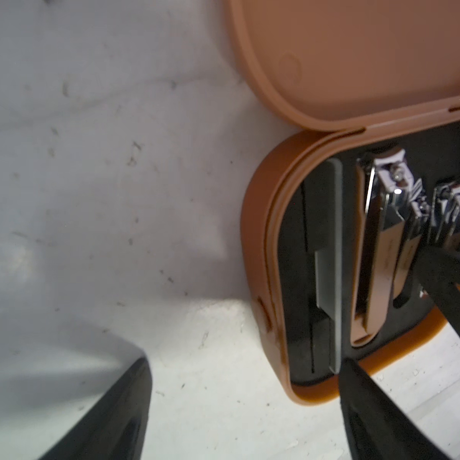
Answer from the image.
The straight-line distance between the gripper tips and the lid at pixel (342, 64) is 101 mm.
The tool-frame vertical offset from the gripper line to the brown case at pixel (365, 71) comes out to 92 mm up.
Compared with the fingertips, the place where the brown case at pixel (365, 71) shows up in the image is higher.
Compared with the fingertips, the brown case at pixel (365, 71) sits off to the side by 36 mm to the right.
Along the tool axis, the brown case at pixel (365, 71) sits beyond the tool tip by 28 mm.
